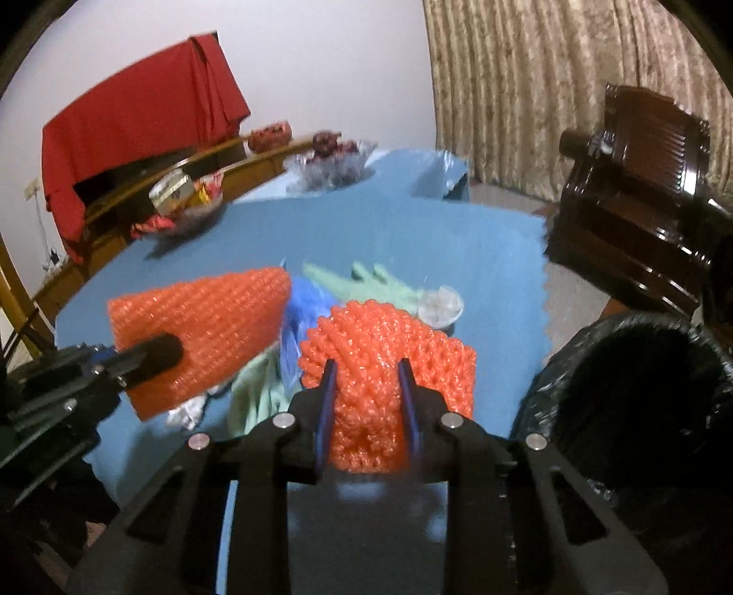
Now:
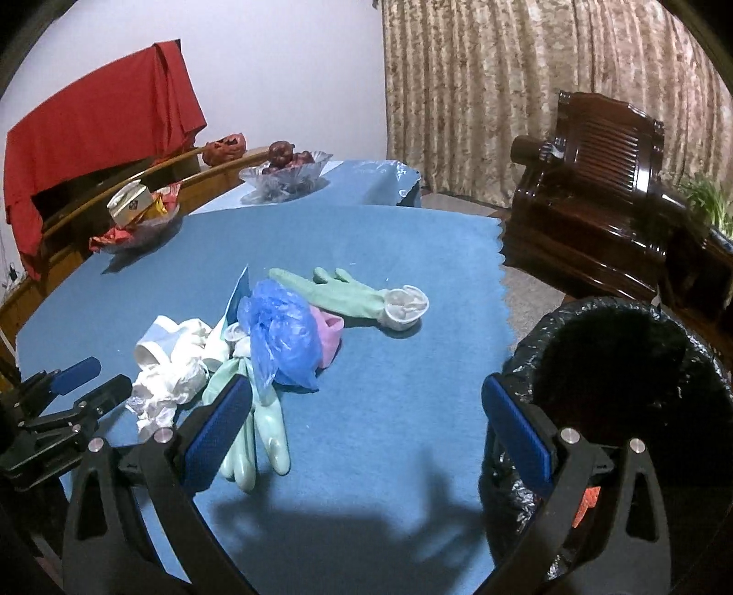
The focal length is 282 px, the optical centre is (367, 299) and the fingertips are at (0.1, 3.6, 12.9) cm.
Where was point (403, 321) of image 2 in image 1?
[435, 325]
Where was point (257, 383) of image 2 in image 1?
[283, 380]
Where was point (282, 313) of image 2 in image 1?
[312, 312]
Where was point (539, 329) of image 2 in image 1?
[573, 345]
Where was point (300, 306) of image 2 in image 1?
[331, 306]
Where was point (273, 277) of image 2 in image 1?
[307, 274]
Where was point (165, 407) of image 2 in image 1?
[195, 395]
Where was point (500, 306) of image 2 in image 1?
[539, 313]
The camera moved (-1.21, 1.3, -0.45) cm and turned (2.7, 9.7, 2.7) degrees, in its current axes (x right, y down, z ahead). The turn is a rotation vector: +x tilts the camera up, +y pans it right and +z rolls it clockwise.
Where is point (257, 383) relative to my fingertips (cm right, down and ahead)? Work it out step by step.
Match in image 1: (283, 380)
Lens distortion: too large to triangulate
Depth ≈ 20.2 cm
Right of the camera ≈ -8.7 cm
Down from the camera ≈ 6.6 cm
From the fingertips = (right, down, depth) − fingertips = (-8.7, 6.6, 20.2) − (0.1, 3.6, 12.9) = (-8.8, 3.0, 7.3) cm
Is that point where the fingertips would close? no
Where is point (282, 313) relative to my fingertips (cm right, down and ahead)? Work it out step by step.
Match in image 1: (312, 312)
Lens distortion: too large to triangulate
Depth ≈ 21.5 cm
Right of the camera ≈ -6.7 cm
Down from the camera ≈ 1.1 cm
From the fingertips = (right, down, depth) − fingertips = (-6.7, 1.1, 21.5) − (0.1, 3.6, 12.9) = (-6.8, -2.5, 8.6) cm
Is that point where the fingertips would close? no
